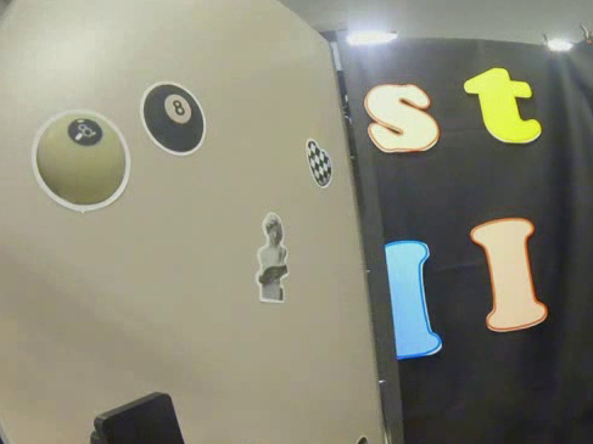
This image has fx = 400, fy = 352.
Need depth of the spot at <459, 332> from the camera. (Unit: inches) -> Roughly 31.4in
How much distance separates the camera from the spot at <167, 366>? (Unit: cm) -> Roughly 16.2cm
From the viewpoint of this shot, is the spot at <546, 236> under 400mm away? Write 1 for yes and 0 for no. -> 0
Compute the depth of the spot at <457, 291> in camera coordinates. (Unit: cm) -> Roughly 82.1cm
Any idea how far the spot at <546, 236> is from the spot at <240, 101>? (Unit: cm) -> Roughly 86.5cm
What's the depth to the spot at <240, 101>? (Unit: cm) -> Roughly 25.9cm
